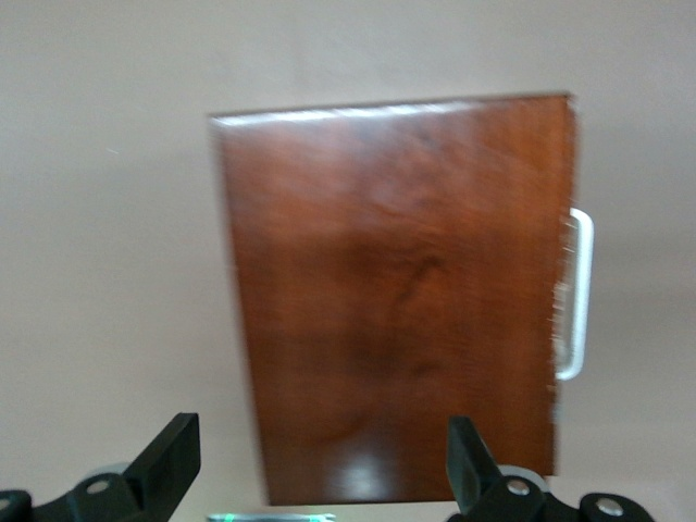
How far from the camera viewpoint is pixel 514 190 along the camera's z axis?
12.10 inches

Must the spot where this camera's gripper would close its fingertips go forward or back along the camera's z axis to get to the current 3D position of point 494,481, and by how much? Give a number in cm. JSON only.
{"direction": "back", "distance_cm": 5.4}

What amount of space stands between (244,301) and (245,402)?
0.312 m

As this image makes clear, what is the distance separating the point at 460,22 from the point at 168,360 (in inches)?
22.03

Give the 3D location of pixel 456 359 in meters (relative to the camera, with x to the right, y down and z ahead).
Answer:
(0.085, 0.076, 0.343)

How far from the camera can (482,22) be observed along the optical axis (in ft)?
1.521

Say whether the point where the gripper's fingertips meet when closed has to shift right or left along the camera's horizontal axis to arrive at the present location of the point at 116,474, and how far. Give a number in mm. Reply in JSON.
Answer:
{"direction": "left", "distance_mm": 53}

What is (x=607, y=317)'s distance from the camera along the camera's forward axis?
549mm

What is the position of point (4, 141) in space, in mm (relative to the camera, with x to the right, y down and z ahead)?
(-422, -151, 509)

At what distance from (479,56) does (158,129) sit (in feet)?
1.258

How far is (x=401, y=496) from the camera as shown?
381mm

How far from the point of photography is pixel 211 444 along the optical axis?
0.611 metres

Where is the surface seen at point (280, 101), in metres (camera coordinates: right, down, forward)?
(-0.083, -0.191, 0.490)

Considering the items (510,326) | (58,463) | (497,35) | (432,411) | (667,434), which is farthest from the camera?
(58,463)

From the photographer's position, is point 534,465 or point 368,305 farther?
point 534,465

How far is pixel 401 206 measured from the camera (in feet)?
1.023

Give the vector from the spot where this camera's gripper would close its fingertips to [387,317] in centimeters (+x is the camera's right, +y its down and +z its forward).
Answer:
(3.9, -2.2, 17.0)

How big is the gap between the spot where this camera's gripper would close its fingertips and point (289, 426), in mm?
217

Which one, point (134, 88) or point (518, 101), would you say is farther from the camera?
point (134, 88)

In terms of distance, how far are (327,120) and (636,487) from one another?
2.253 ft

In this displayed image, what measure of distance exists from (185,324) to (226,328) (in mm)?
56

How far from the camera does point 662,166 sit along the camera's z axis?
49.8 cm

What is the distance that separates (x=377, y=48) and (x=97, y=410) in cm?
61.4

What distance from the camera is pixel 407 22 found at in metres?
0.465

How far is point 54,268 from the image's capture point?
1.800 ft

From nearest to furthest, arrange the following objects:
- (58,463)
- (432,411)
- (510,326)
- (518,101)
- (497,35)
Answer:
1. (518,101)
2. (510,326)
3. (432,411)
4. (497,35)
5. (58,463)

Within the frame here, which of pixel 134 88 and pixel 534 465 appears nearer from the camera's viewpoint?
pixel 534 465
